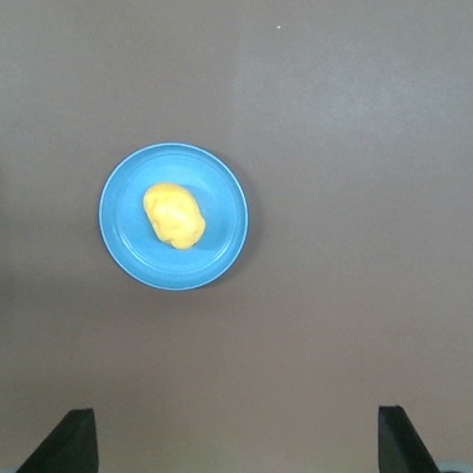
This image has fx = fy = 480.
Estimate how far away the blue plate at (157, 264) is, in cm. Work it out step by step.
True size ~ 19.9 cm
Edge pixels: (121, 163), (226, 269)
Apparent size = sqrt((226 - 121)**2 + (269 - 163)**2) = 149 px
Depth = focal length * true size / apparent size = 480 * 19.9 / 149 = 64.1 cm
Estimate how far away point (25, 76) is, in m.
0.629
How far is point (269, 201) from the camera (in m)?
0.660
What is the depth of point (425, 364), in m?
0.704
